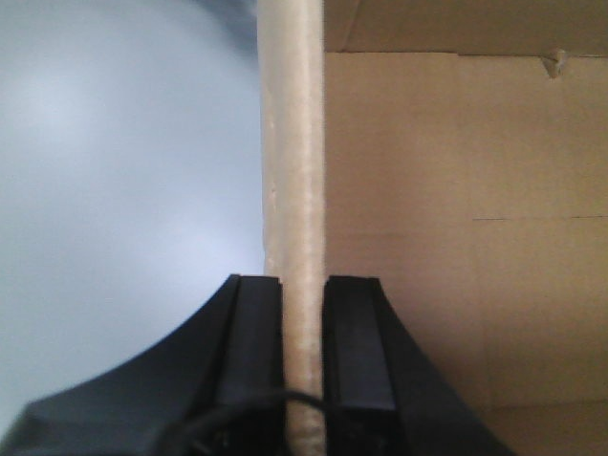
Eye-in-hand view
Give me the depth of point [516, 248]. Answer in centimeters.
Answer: 33.4 cm
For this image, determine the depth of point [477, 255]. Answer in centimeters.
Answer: 33.3 cm
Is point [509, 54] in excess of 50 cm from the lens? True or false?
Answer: false
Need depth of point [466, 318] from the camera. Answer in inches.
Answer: 12.6 in
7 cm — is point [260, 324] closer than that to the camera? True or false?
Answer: false
